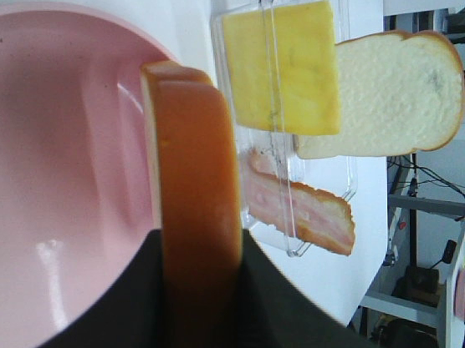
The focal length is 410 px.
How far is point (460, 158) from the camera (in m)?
3.158
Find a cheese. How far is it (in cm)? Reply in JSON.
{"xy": [287, 93], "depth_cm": 26.8}
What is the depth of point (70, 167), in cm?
20.6
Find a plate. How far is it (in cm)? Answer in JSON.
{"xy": [42, 214], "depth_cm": 19.7}
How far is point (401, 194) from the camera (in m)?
3.310
